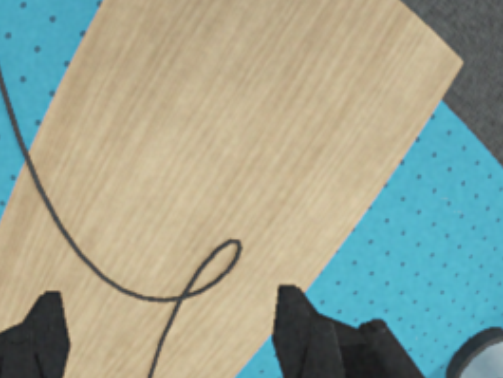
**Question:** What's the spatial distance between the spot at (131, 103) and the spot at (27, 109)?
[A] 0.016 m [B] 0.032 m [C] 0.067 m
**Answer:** [C] 0.067 m

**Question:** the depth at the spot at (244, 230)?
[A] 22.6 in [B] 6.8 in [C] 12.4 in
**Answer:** [C] 12.4 in

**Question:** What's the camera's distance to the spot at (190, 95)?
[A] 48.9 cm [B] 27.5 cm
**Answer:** [B] 27.5 cm

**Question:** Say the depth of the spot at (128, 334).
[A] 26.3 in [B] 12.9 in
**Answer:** [B] 12.9 in

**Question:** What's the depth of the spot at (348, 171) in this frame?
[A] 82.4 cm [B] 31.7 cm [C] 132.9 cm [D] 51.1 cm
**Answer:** [B] 31.7 cm

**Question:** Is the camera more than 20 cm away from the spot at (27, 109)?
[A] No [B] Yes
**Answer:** [B] Yes

